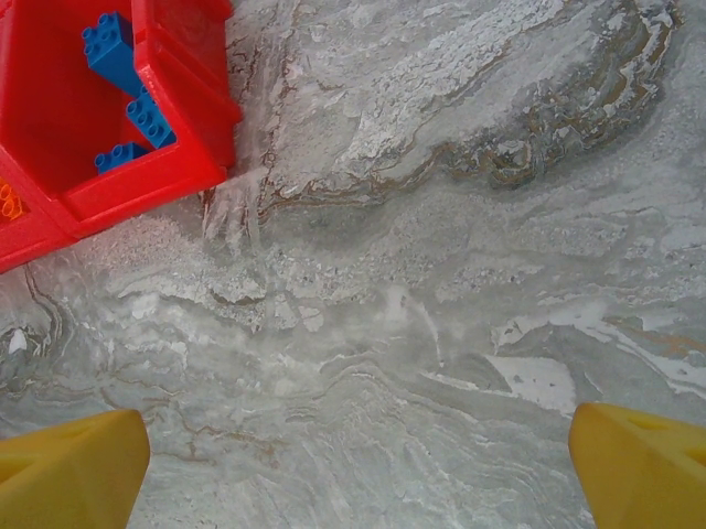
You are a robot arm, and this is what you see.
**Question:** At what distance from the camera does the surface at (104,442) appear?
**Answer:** 8 centimetres

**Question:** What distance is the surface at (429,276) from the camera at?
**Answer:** 20 centimetres

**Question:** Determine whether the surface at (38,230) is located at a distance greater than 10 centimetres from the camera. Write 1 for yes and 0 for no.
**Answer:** 1

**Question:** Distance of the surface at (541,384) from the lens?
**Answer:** 17 centimetres

